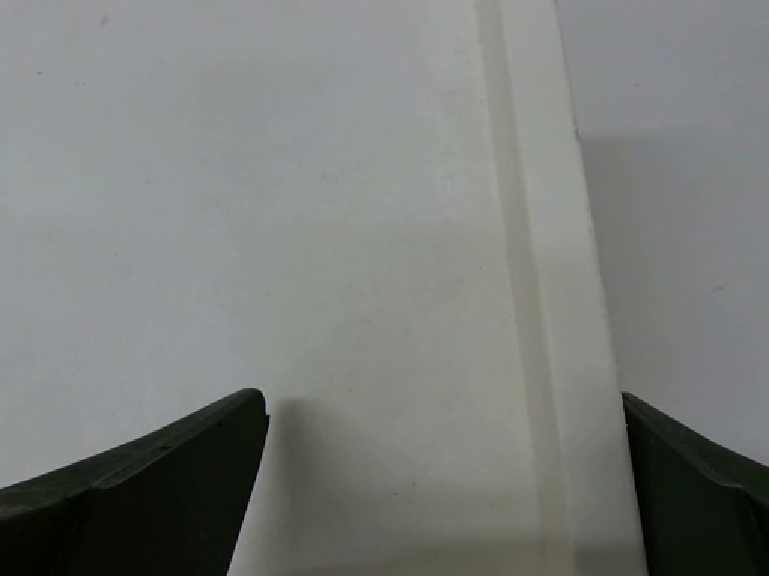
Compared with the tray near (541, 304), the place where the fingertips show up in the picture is lower.
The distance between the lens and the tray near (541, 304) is 0.134 metres.
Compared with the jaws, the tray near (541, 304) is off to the right.
